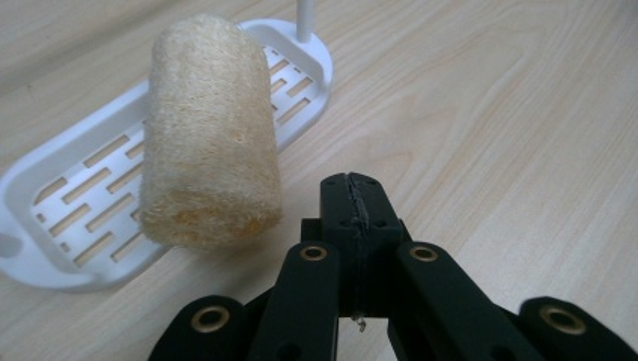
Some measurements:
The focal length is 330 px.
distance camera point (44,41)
17.8 cm

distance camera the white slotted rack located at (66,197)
14.2 cm

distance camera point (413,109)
18.1 cm

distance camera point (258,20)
17.6 cm

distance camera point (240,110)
11.8 cm

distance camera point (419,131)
17.6 cm

